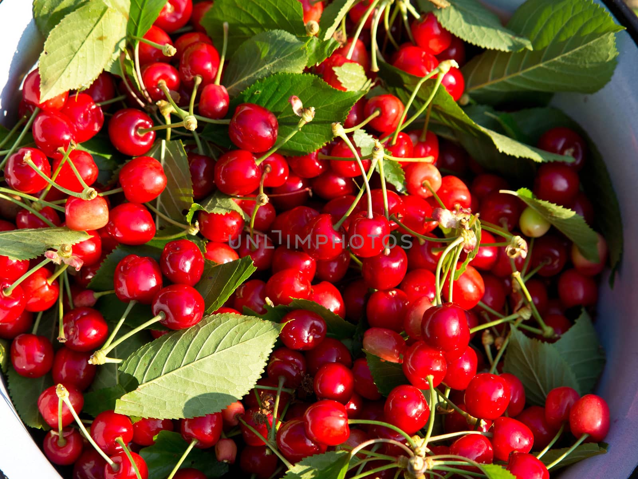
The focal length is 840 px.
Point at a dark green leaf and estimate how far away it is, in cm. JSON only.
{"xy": [198, 367], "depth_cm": 31.8}
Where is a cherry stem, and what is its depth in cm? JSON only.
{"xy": [81, 425], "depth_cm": 30.3}
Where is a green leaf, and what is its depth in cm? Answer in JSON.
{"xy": [284, 113], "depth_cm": 34.8}
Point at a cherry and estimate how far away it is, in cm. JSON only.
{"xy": [178, 306], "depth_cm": 31.0}
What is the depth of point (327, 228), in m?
0.331
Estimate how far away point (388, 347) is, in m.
0.325
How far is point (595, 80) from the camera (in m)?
0.362
